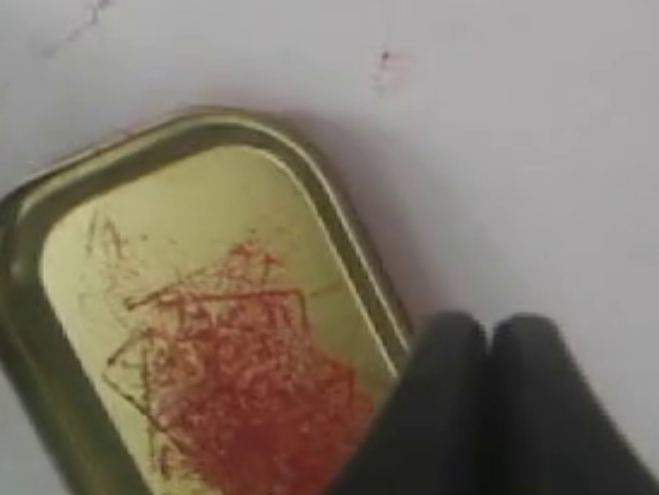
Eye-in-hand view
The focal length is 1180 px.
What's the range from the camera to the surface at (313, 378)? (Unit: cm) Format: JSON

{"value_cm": 24.9}

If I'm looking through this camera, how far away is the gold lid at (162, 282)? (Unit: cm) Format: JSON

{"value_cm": 25.2}

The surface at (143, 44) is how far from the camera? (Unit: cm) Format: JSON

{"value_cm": 24.1}

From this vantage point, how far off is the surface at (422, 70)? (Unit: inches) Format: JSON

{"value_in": 9.0}

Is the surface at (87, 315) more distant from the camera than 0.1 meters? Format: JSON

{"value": true}

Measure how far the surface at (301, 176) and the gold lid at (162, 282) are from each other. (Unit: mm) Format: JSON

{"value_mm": 38}

